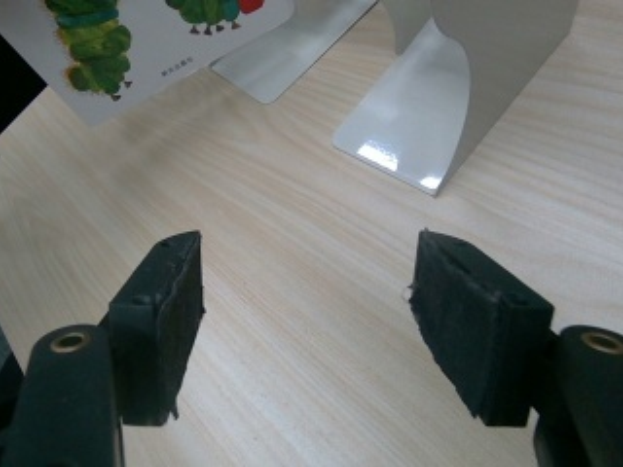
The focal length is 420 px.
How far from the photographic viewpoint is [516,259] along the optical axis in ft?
0.73

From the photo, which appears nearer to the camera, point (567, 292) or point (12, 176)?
point (567, 292)

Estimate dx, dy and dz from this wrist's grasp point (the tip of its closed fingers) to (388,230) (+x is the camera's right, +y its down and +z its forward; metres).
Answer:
(0.045, -0.008, 0.136)

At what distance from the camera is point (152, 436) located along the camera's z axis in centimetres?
23.7

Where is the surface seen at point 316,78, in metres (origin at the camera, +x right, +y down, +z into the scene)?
(0.003, -0.116, 0.319)

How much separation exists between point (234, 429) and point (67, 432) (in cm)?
19.7

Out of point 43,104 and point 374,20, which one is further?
point 43,104

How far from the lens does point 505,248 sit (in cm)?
22.5

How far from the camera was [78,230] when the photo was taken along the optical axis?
0.33 metres

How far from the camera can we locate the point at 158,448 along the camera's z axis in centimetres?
23.2

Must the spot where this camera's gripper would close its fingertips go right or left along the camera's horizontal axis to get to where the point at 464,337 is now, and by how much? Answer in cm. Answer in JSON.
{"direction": "right", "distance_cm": 3.0}

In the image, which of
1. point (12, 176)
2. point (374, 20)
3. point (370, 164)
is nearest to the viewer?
point (370, 164)

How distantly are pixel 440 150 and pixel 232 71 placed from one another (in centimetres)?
19.2

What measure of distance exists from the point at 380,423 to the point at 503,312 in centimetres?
15.6

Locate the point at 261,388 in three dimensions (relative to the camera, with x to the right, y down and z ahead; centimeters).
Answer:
(-2.8, 8.5, 23.0)

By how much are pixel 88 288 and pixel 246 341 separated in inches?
5.55

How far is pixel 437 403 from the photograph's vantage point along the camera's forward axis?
20.3 centimetres

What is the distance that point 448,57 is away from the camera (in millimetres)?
289

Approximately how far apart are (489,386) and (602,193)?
0.19 meters

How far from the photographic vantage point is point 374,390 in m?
0.21

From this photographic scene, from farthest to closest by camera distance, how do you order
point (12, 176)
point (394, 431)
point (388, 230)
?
1. point (12, 176)
2. point (388, 230)
3. point (394, 431)

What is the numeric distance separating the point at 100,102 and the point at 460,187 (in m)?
0.25

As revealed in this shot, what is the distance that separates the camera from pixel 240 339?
0.810 feet

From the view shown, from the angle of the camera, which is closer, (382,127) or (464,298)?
(464,298)

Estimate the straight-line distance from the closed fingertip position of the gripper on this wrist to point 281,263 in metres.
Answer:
0.15

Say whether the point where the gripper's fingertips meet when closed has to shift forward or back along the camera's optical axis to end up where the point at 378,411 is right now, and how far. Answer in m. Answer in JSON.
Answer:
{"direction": "forward", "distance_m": 0.096}

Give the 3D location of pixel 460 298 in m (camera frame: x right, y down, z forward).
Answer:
(0.028, 0.012, 0.083)
